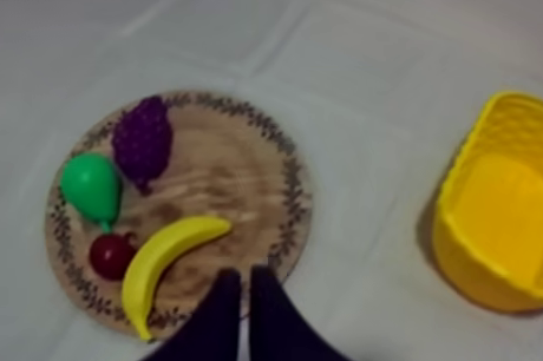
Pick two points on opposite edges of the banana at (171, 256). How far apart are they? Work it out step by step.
Actual span ≈ 12.6 cm
Edges: (127, 317), (201, 216)
Span in the image = √((201 - 127)² + (317 - 216)²) = 125 px
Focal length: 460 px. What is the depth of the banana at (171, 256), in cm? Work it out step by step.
Distance = focal length · actual span / span in the image = 460 · 12.6 / 125 = 46.4 cm
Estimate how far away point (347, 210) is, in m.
0.50
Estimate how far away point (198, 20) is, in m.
0.64
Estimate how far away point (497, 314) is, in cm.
43.3
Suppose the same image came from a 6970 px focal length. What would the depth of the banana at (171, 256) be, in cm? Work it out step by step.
Distance = focal length · actual span / span in the image = 6970 · 12.6 / 125 = 702.6 cm
